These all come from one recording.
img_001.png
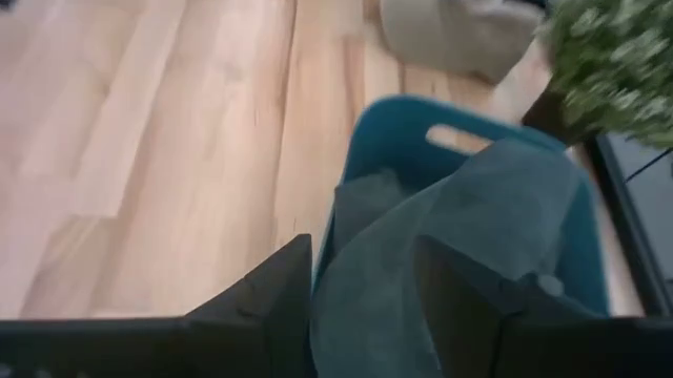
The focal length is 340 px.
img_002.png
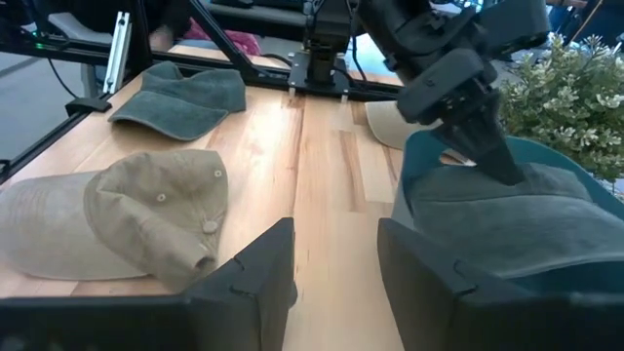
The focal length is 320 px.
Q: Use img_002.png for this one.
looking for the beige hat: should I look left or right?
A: left
